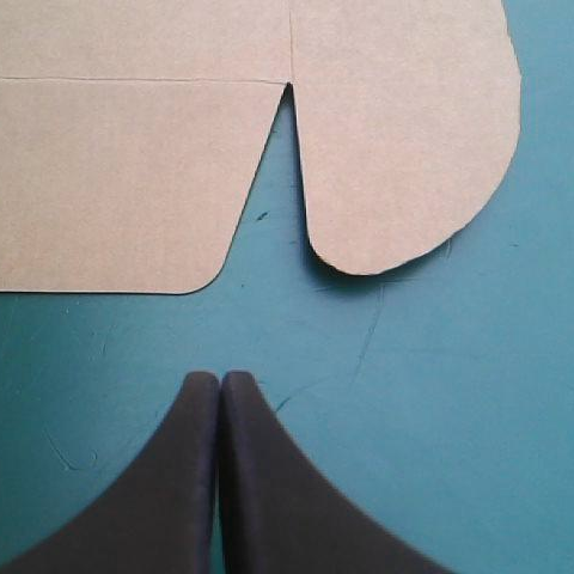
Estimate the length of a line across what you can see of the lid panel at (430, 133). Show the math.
Actual size: about 9.0 cm
Opposite edges: (298, 138), (520, 131)
Size in pixels = sqrt((520 - 298)^2 + (138 - 131)^2) = 222 px
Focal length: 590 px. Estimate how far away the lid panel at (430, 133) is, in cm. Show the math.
Depth = focal length * actual size / size in pixels = 590 * 9.0 / 222 = 23.9 cm
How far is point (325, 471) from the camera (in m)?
0.207
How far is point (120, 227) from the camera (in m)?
0.237
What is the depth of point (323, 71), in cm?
25.3
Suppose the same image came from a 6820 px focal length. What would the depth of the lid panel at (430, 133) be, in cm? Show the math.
Depth = focal length * actual size / size in pixels = 6820 * 9.0 / 222 = 276.5 cm
